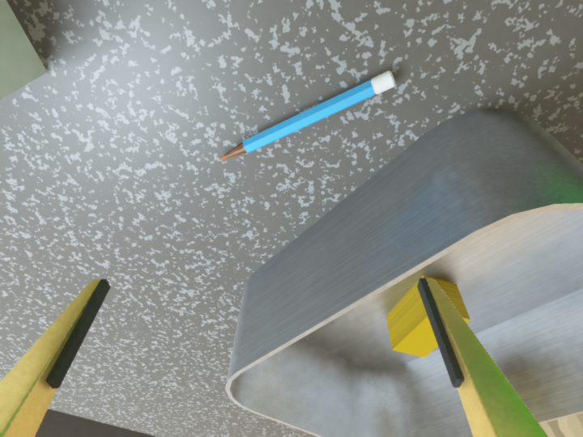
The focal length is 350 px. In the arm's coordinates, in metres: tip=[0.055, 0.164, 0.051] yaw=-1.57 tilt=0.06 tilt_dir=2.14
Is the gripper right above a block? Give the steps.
Block: pixel (415, 322)
Going straight down, the gripper lands at: (283, 131)
Error right in the image: about 0.106 m
Error up in the image: about -0.152 m
Image right, in the arm's axes = (cos(yaw), sin(yaw)) = (cos(-1.57), sin(-1.57)) = (0.001, -1.000)
Image up, in the arm's axes = (-sin(yaw), cos(yaw)) = (1.000, 0.001)
Move = error right * image right + error up * image up = 0.106 * (0.001, -1.000) + (-0.152) * (1.000, 0.001) = (-0.152, -0.106) m
Goal = tip + move = (0.055, 0.164) + (-0.152, -0.106) = (-0.097, 0.058) m
Length of the move = sqrt((-0.152)^2 + (-0.106)^2) = 0.185 m
Lined up (within 0.02 m)? 0.185 >= 0.02, so no
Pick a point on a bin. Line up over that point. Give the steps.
Bin: pixel (394, 241)
Going straight down, the gripper lands at: (283, 131)
Error right in the image: about 0.061 m
Error up in the image: about -0.032 m
Image right, in the arm's axes = (cos(yaw), sin(yaw)) = (cos(-1.57), sin(-1.57)) = (0.001, -1.000)
Image up, in the arm's axes = (-sin(yaw), cos(yaw)) = (1.000, 0.001)
Move = error right * image right + error up * image up = 0.061 * (0.001, -1.000) + (-0.032) * (1.000, 0.001) = (-0.032, -0.061) m
Goal = tip + move = (0.055, 0.164) + (-0.032, -0.061) = (0.023, 0.103) m
Length of the move = sqrt((-0.032)^2 + (-0.061)^2) = 0.069 m
Lined up before the move (within 0.02 m)? 0.069 >= 0.02, so no
